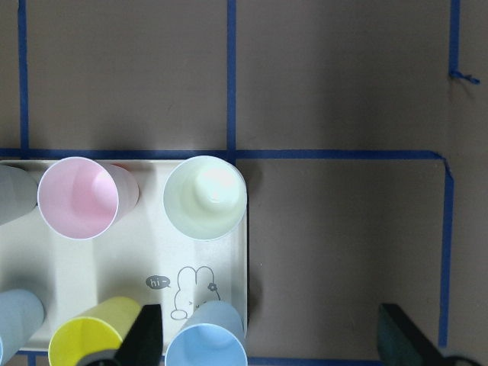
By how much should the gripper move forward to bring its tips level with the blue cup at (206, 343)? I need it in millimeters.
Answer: 231
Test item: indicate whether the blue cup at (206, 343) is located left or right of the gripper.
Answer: left
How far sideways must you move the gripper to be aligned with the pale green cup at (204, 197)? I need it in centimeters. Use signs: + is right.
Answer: -6.1
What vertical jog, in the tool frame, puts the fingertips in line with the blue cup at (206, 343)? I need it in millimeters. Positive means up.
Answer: -153
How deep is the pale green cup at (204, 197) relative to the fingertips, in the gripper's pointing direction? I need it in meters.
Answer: 0.243
